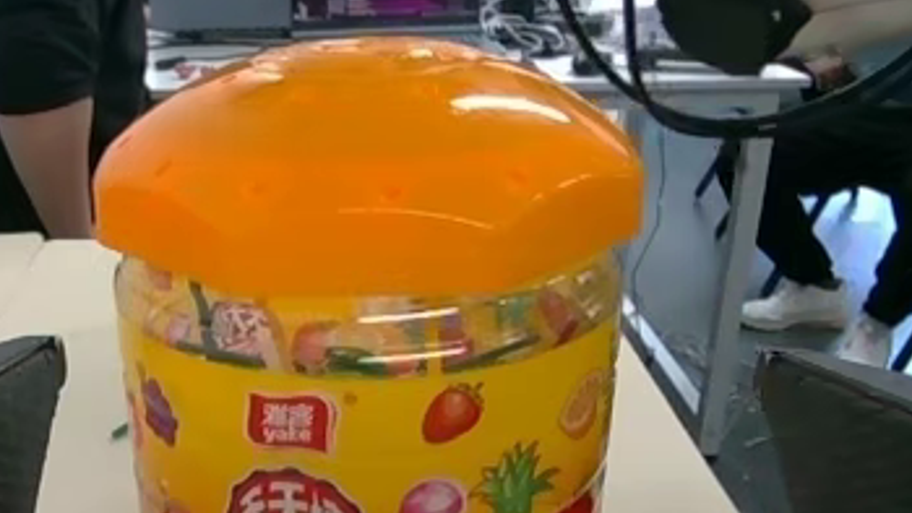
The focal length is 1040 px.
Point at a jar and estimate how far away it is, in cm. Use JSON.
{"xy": [368, 233], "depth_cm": 19.2}
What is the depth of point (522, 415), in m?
0.214
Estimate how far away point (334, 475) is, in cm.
21.3
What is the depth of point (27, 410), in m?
0.090
